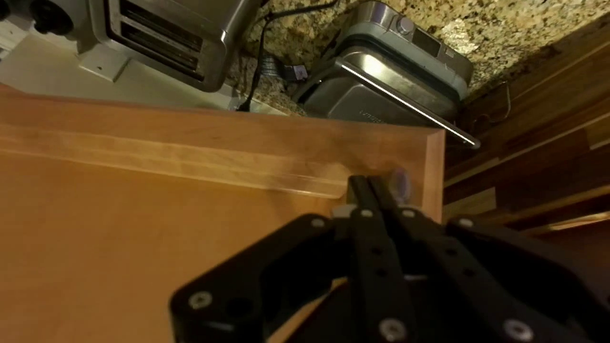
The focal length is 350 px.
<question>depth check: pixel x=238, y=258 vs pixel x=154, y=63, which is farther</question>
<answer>It's pixel x=154, y=63.</answer>
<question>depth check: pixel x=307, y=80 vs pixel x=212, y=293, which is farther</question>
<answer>It's pixel x=307, y=80.</answer>
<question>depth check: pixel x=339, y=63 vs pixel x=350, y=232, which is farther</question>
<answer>It's pixel x=339, y=63.</answer>
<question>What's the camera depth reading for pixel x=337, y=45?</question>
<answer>That's 70.1 centimetres.</answer>
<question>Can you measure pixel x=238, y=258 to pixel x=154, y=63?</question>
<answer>Around 69.6 centimetres.</answer>
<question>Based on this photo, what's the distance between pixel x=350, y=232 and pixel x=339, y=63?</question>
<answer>approx 50.9 centimetres</answer>
